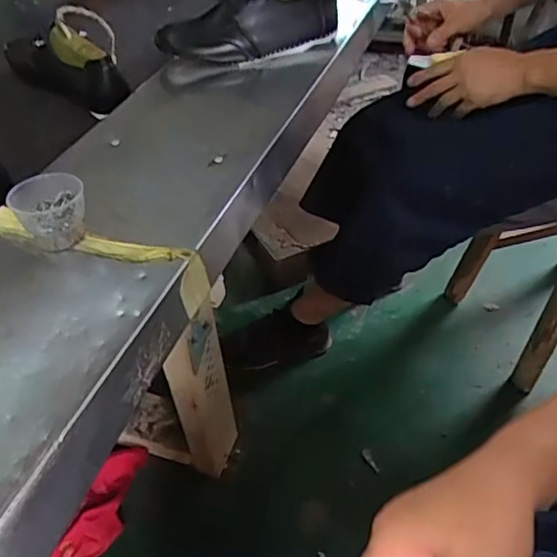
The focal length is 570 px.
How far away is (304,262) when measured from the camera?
1439mm

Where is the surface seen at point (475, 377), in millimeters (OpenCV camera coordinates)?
(423, 214, 1229)

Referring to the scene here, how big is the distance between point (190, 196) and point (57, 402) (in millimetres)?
269

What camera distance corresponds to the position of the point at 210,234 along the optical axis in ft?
1.741

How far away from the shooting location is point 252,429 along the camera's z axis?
114.4 centimetres

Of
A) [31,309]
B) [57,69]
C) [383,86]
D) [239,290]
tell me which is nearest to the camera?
[31,309]

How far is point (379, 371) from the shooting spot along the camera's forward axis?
1255 mm

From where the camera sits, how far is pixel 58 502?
0.379 m

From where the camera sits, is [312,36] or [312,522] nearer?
[312,36]

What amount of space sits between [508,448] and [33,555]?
29.8cm

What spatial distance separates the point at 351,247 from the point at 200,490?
52.5cm

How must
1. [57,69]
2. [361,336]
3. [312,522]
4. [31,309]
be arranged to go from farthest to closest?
[361,336] → [312,522] → [57,69] → [31,309]

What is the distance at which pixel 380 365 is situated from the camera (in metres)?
1.265

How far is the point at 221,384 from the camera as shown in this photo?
96.1cm

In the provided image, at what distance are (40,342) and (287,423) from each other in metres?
0.784

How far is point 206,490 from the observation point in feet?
3.473

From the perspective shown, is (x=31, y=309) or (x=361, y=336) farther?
(x=361, y=336)

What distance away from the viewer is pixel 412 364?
4.154 feet

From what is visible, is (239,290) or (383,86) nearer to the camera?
(239,290)

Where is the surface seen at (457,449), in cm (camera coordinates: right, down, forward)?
(35.4, 33.9, 113.1)

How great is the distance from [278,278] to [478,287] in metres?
0.506

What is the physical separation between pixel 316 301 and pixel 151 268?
0.654 m

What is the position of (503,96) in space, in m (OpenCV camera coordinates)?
(0.340, -0.275, 0.871)
